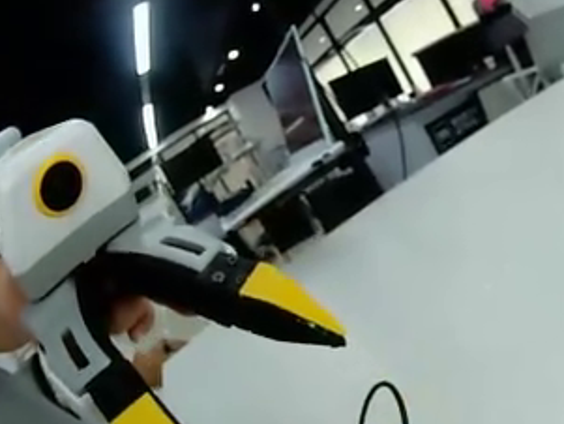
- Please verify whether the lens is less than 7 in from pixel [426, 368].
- No.
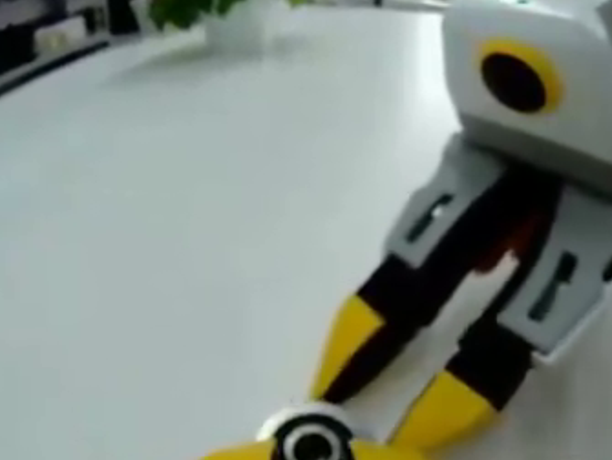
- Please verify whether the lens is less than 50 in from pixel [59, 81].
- Yes.
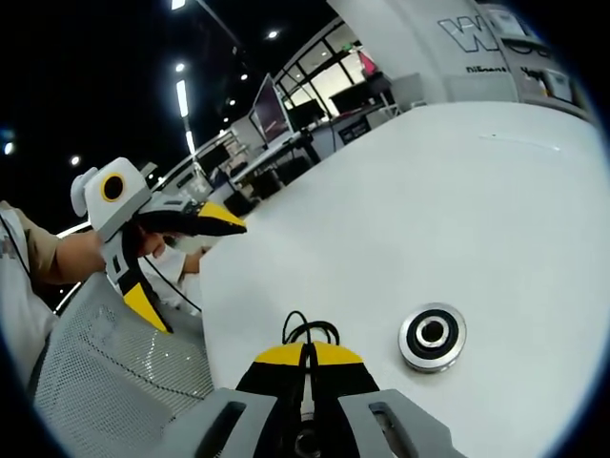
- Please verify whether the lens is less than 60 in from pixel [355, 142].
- Yes.
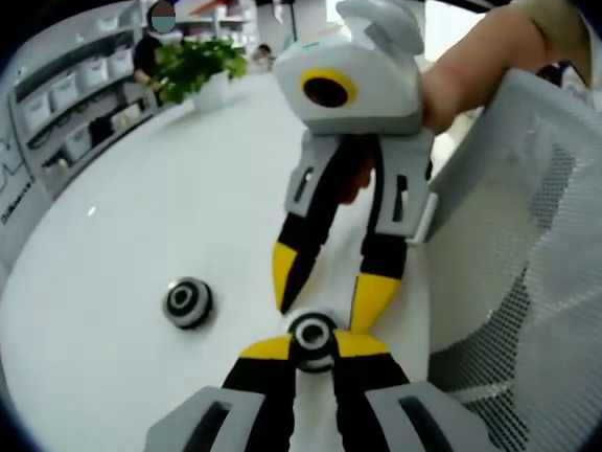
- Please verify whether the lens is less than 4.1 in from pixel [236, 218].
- No.
